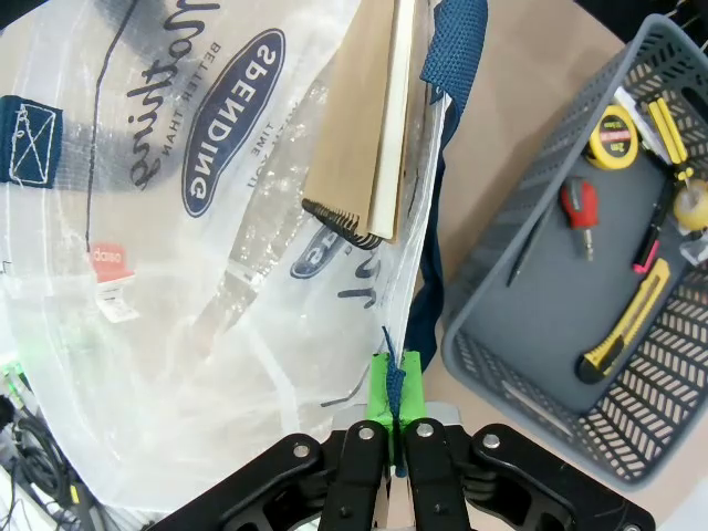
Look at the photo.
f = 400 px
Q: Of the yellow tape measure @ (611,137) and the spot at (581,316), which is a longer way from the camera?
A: the spot at (581,316)
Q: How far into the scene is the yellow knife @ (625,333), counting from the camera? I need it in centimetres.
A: 31.0 cm
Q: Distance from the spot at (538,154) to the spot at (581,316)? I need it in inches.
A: 5.9 in
